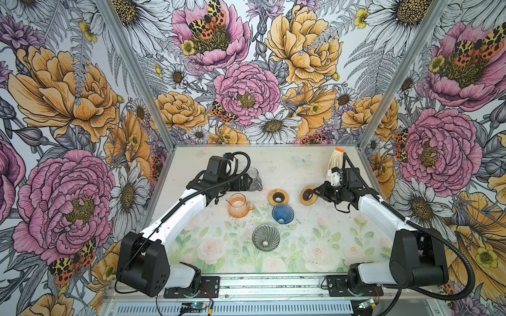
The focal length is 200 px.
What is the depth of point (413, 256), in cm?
43.1
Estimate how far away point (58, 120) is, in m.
0.562
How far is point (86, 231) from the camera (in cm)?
65.9
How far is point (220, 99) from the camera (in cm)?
103.9
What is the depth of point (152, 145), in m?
1.068
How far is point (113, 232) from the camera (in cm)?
78.2
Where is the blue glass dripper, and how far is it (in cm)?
(280, 212), 90.9 cm
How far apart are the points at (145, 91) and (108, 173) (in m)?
0.438
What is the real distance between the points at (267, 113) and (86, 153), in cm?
79.8
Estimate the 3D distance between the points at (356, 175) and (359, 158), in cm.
63.8
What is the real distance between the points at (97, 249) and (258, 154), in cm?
83.5
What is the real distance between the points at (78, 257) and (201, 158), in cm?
67.9
